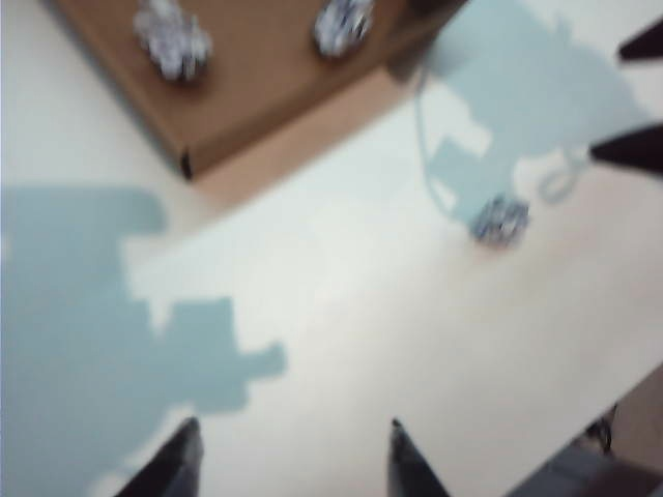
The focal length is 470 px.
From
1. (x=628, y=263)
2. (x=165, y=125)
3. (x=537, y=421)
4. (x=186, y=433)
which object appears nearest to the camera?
(x=186, y=433)

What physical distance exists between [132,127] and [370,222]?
154 millimetres

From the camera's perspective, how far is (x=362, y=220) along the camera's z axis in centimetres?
30.8

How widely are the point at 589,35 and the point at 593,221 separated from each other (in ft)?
0.48

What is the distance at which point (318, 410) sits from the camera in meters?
0.29

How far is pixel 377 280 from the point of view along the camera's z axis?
1.007 feet

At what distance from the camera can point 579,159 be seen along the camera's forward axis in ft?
1.17

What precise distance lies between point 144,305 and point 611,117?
0.36m

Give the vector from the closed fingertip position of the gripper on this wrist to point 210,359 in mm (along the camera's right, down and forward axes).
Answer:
(-67, 27, 182)

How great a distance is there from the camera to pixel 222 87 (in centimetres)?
29.0

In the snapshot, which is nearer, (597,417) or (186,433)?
(186,433)

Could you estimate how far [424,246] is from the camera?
317 mm

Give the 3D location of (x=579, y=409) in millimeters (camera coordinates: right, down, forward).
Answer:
(171, 114, 339)

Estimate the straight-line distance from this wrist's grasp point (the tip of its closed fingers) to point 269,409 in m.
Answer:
0.20

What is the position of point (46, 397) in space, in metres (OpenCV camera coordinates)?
(-0.158, 0.079, 0.253)

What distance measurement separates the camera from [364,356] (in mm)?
300

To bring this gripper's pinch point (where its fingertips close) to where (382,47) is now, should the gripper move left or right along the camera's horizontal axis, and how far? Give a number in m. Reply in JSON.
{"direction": "right", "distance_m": 0.033}

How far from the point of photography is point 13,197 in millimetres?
257

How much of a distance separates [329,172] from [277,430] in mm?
163

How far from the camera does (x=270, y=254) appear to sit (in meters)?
0.29

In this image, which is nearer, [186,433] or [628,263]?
[186,433]

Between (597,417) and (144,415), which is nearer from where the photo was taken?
(144,415)

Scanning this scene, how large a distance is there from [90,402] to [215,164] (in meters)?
0.15

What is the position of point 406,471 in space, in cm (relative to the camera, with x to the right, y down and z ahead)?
(1.1, 3.8, 8.1)

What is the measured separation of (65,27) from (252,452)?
270 millimetres

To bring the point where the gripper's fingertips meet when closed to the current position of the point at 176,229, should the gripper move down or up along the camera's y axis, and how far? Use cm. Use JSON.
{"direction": "up", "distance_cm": 5.0}

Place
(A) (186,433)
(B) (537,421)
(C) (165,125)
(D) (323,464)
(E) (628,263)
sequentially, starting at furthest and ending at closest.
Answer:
(E) (628,263) → (B) (537,421) → (D) (323,464) → (C) (165,125) → (A) (186,433)
